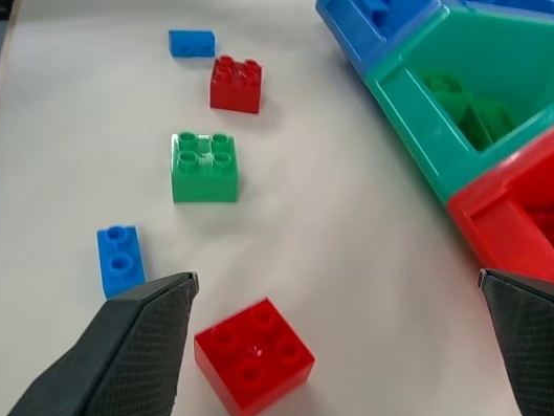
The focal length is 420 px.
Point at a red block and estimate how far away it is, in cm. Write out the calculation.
Location: (236, 88)
Edges: (210, 80), (260, 87)
Size in pixels = √((260 - 210)² + (87 - 80)²) = 50 px
Real size ≈ 3.1 cm
Distance = focal length · real size / size in pixels = 420 · 3.1 / 50 = 26.0 cm
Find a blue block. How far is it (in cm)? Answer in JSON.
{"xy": [122, 266], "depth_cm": 16.8}
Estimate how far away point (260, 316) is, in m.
0.157
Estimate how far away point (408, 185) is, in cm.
26.6
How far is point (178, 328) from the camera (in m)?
0.090
